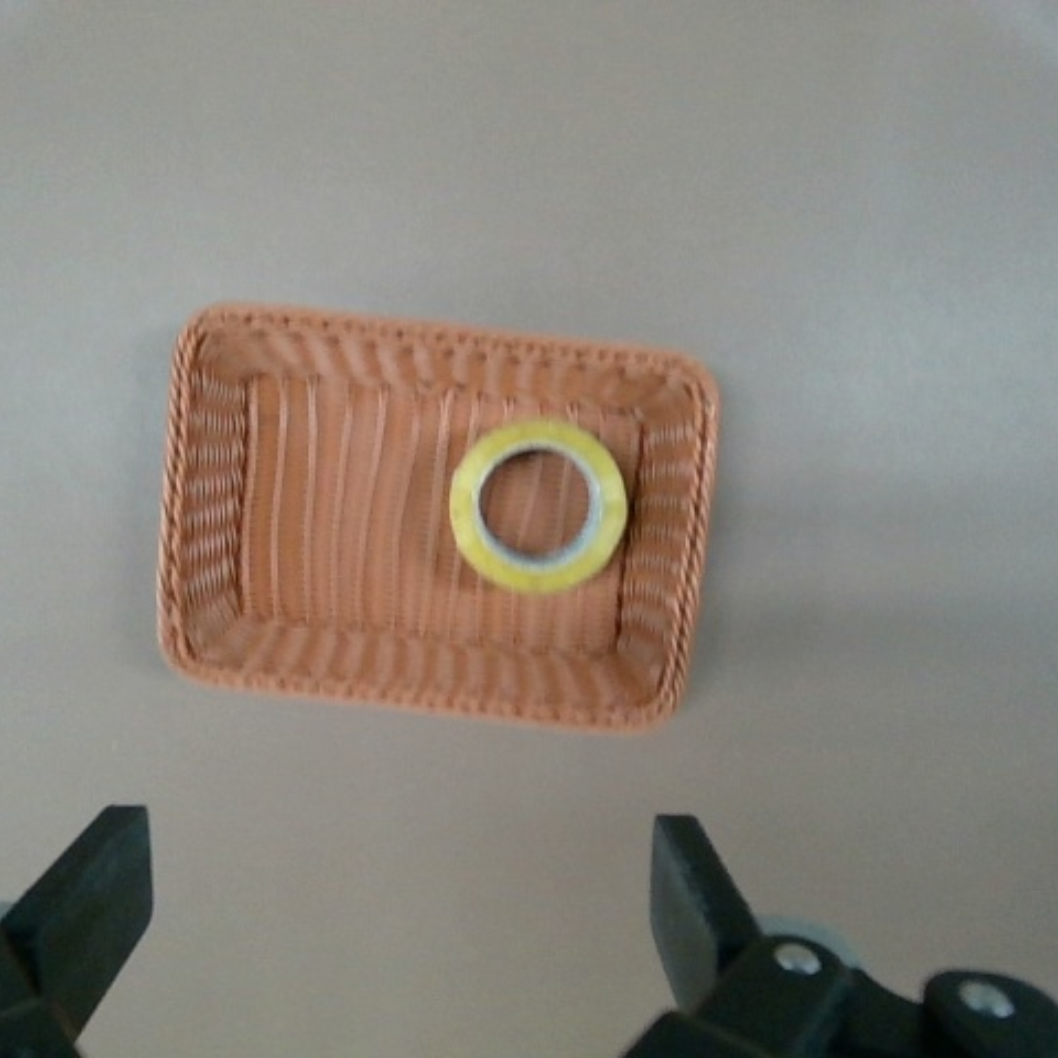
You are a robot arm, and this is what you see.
**Longest visible extent of the brown basket seen at (x=314, y=574)?**
Somewhere around 343 millimeters.

**Planning a pinch grasp: is the brown basket seen at (x=314, y=574) narrower than the 500 millimeters finger gap? Answer yes or no.**
yes

**How far does the camera sit from the brown basket seen at (x=314, y=574)?**
The brown basket seen at (x=314, y=574) sits about 604 millimeters away.

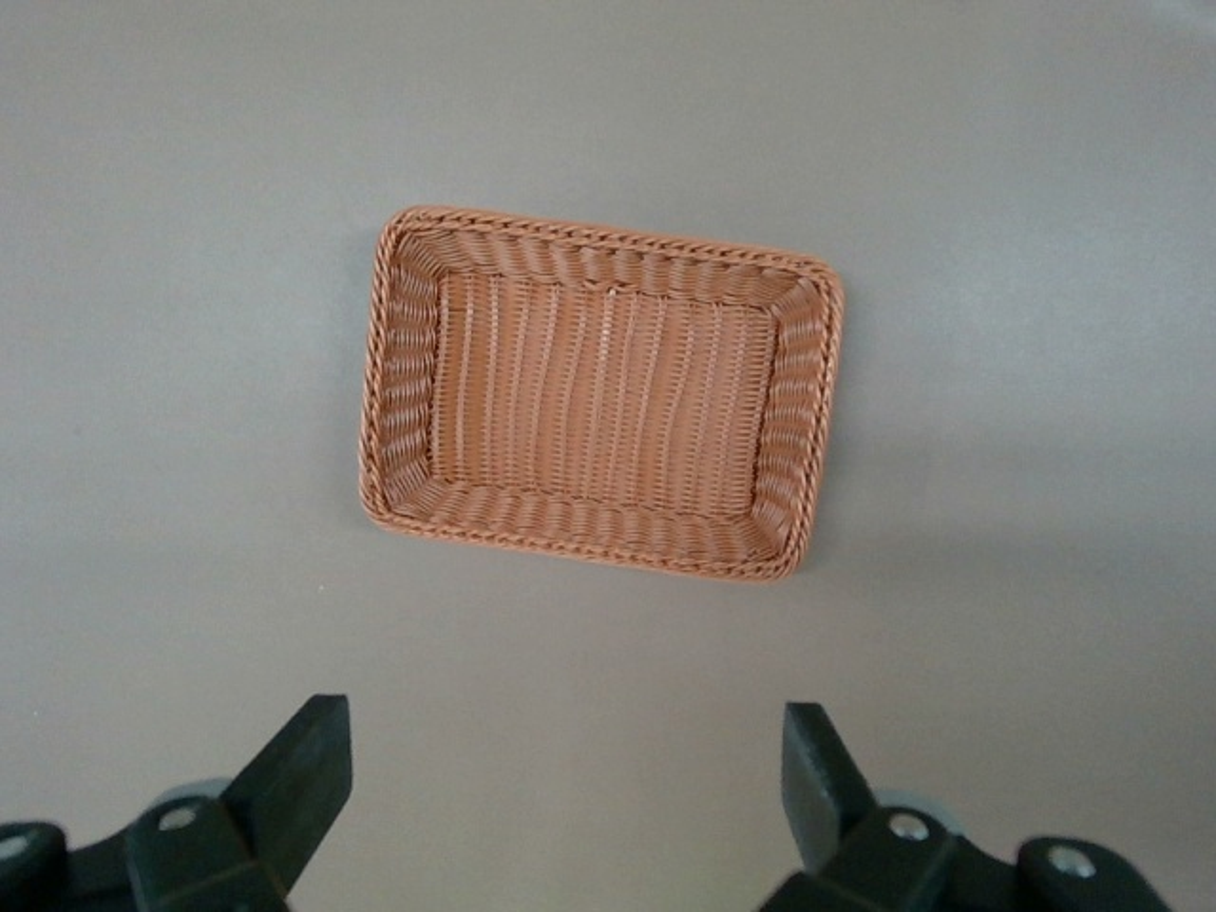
**How far does the camera sit from the brown basket seen at (x=589, y=390)?**
The brown basket seen at (x=589, y=390) sits about 600 millimeters away.

